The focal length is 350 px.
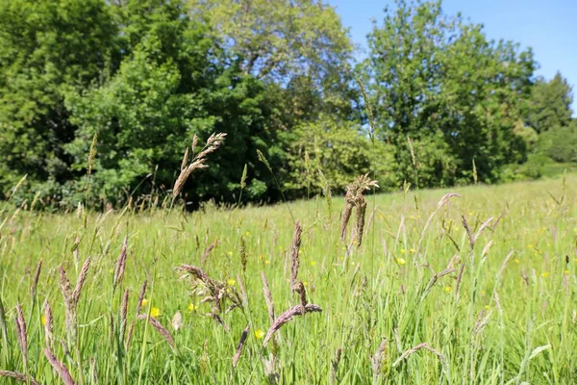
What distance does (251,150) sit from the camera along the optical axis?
653 inches

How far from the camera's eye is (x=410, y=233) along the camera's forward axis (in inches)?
123

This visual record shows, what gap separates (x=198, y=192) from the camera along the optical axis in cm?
1437

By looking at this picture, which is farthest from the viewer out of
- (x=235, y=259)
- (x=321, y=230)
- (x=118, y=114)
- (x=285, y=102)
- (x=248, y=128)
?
(x=285, y=102)

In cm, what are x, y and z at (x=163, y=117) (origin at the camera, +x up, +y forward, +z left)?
(257, 1220, 432)

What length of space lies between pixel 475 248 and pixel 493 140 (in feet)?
72.7

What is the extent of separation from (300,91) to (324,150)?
4654 mm

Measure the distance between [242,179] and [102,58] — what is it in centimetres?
1517

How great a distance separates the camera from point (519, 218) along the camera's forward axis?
4090 mm

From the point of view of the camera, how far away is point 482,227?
107 cm

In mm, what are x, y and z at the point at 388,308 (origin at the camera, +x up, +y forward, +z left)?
(-451, 1377, -391)

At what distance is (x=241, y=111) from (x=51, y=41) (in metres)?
7.30

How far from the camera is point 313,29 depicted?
17656mm

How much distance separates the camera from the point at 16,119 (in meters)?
11.7

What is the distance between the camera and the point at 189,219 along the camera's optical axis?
13.9 ft

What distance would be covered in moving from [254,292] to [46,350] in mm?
1614

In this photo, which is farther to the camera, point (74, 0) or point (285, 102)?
point (285, 102)

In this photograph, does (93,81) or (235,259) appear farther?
(93,81)

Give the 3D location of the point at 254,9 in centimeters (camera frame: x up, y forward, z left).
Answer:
(878, 1697, 164)

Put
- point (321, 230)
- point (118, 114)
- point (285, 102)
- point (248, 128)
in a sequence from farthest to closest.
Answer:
point (285, 102) > point (248, 128) > point (118, 114) > point (321, 230)

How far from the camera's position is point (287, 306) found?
1.75 metres

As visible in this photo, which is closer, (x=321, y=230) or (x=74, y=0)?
(x=321, y=230)

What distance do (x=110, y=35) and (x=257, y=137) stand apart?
697 cm
